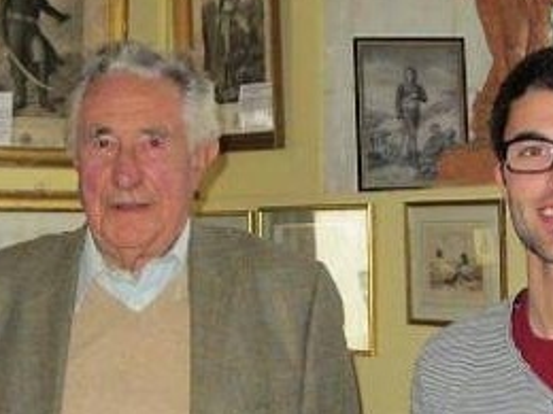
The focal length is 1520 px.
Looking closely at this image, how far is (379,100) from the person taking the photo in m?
3.67

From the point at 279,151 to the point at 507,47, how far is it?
805 mm

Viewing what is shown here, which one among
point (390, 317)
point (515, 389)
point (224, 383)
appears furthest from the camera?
point (390, 317)

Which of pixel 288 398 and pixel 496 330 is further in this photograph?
pixel 288 398

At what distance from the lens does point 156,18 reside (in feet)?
13.1

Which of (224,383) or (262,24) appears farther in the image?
(262,24)

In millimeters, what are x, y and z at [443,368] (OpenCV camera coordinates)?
(201, 194, 1819)

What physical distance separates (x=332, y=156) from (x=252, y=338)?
59.4 inches

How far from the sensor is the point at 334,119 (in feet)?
12.2

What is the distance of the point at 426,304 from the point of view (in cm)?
334

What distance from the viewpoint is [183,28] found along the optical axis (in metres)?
4.10

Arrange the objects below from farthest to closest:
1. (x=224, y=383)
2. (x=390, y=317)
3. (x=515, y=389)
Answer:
(x=390, y=317) > (x=224, y=383) > (x=515, y=389)

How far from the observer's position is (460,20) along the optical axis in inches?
148

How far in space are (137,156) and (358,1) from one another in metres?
1.58

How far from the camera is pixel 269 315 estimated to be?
7.56 feet

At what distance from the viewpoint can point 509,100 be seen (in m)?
1.74

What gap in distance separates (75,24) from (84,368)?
159 centimetres

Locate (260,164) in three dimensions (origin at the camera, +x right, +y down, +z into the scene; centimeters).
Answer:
(-4, -11, 396)

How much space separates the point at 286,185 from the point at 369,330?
53 cm

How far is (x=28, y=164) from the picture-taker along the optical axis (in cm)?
353

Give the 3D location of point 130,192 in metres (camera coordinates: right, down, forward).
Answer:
(-0.21, -0.02, 2.23)

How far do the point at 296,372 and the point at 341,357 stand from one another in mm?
105
